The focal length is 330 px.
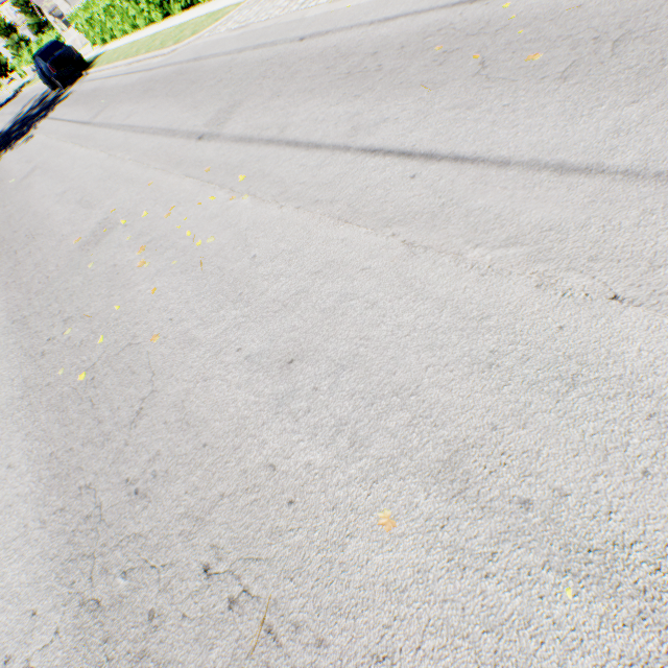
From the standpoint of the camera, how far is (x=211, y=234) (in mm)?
3795

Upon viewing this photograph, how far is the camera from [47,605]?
2172 millimetres

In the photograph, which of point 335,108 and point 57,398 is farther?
point 335,108

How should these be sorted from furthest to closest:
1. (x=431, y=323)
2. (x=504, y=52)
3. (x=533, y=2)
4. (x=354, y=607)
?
(x=533, y=2) > (x=504, y=52) > (x=431, y=323) > (x=354, y=607)

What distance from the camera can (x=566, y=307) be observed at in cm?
183

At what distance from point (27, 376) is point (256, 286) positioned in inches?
120

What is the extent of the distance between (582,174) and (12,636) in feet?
15.8

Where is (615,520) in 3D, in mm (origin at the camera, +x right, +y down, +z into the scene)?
(1126, 746, 1337)

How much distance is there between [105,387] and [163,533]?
1.64 meters

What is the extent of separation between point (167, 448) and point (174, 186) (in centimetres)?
412

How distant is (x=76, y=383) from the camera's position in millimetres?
3338

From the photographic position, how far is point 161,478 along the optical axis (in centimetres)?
233

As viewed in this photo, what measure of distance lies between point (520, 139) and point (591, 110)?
49 centimetres

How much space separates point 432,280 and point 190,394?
202 cm

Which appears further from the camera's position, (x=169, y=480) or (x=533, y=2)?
(x=533, y=2)

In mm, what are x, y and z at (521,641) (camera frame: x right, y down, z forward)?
(715, 1174, 1275)

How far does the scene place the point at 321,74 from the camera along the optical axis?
4.86m

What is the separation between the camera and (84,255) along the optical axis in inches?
197

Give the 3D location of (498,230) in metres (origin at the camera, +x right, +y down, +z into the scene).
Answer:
(1.12, -0.70, 2.27)

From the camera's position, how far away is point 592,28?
2.95m

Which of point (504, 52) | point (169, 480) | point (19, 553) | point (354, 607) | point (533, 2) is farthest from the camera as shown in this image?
point (533, 2)

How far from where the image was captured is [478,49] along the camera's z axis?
3514mm

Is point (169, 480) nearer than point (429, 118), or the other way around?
point (169, 480)
